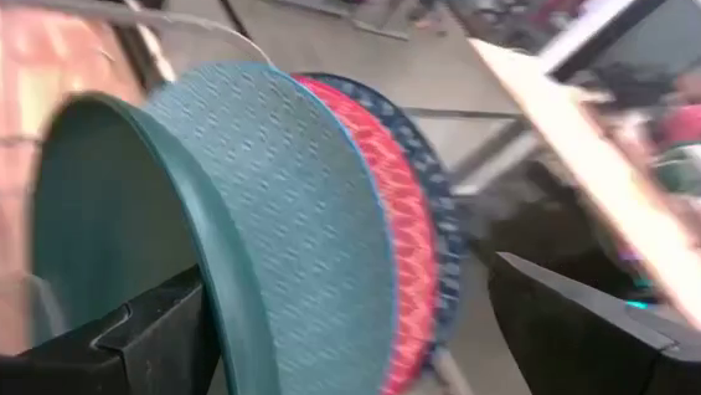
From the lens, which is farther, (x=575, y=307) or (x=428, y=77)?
(x=428, y=77)

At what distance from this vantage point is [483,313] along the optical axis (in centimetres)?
186.0

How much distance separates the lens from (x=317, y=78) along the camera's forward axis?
21.5 cm

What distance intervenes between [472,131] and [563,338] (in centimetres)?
304.4

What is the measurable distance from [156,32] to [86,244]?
13.80 inches

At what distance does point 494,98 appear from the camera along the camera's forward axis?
3.633 m

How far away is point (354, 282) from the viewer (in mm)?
171

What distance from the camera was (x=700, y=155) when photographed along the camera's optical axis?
1.680 metres

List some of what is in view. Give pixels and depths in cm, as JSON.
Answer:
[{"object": "dark teal plate", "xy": [106, 230], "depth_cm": 16.5}]

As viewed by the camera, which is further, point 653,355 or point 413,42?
point 413,42

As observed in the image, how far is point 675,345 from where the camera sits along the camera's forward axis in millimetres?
63

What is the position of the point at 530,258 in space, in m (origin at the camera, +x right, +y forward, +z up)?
(0.876, 1.986, -0.300)

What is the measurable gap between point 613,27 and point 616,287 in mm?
1147

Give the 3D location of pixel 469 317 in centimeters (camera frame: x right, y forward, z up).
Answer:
(52.5, 179.2, -53.0)

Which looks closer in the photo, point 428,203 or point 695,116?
point 428,203

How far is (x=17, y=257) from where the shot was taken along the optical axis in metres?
0.251

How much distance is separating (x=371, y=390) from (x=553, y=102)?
1.717m

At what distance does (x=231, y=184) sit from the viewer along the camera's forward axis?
209mm
